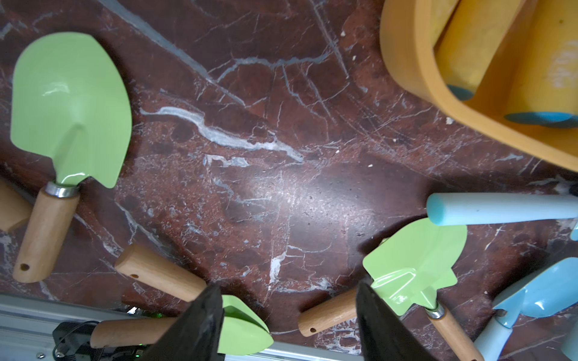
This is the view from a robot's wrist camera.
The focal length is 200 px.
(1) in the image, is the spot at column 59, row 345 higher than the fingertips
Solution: no
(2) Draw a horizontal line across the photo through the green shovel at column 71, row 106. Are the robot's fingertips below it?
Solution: yes
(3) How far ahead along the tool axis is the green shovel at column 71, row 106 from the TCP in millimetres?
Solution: 92 mm
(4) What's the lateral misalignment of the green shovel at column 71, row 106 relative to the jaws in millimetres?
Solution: left 158 mm
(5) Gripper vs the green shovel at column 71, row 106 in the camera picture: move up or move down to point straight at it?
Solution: up
